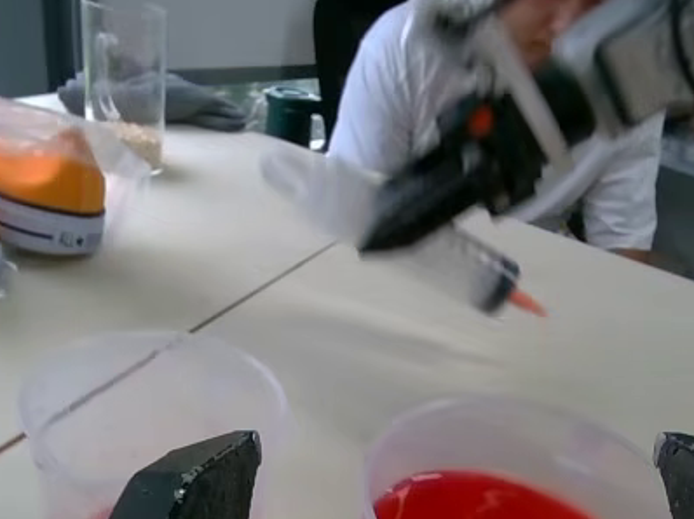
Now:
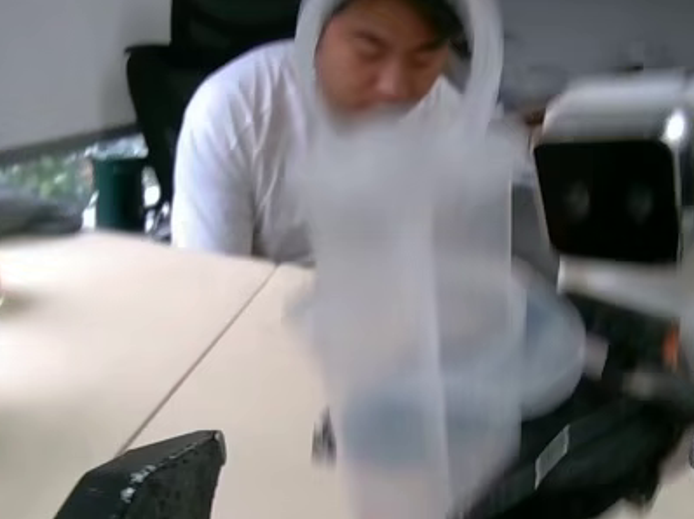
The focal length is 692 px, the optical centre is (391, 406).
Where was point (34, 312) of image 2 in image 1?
[184, 184]
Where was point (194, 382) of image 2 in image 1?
[319, 262]
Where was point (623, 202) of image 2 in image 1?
out of view
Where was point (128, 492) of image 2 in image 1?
on the gripper
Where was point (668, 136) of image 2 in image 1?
out of view
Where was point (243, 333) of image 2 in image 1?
hidden
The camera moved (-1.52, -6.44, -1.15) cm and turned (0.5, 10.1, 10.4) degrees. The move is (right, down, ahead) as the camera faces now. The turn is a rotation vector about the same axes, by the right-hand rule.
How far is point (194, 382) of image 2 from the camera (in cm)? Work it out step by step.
In image 1: (319, 262)
Lens distortion: small
With the camera's turn undone = (319, 262) rotated by (-0.5, -10.1, -10.4) degrees = (167, 290)
Disparity in y = 290 - 382 = -92 px
Pixels from centre = 290 - 406 = -116 px
Depth = (focal length * move down - pixels from centre * move ahead) / disparity = (692 * (-6.44) - (-116) * (-1.15)) / (-92) = (-4456.48 - 133.4) / (-92) = -4589.88 / (-92) = 49.9 cm
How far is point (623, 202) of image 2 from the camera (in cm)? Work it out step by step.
In image 1: out of view, so can't triangulate
Estimated depth: about 18.1 cm
